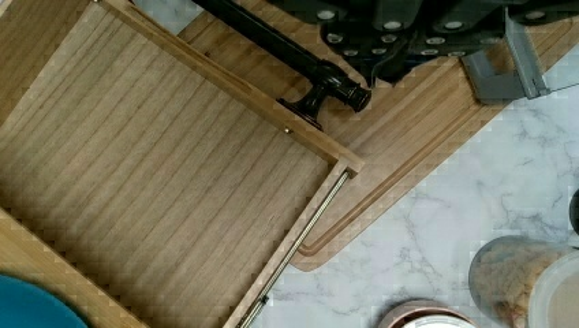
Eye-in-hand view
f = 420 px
So how far away from us is the spot at (x=90, y=253) in this picture?
44.4 centimetres
For the log: distance between the spot at (x=556, y=222) and the ribbed floor seen at (x=156, y=178)?
42.2 centimetres
What distance is the ribbed floor seen at (x=156, y=178) from the camera at?
45.1 centimetres
how far away is the spot at (x=257, y=64) from the spot at (x=235, y=19)
6.8 centimetres
how far away is the spot at (x=254, y=53) from the camera in this shot
46.5 centimetres
What's the depth of the spot at (x=556, y=222) in this frame?
43.9 centimetres
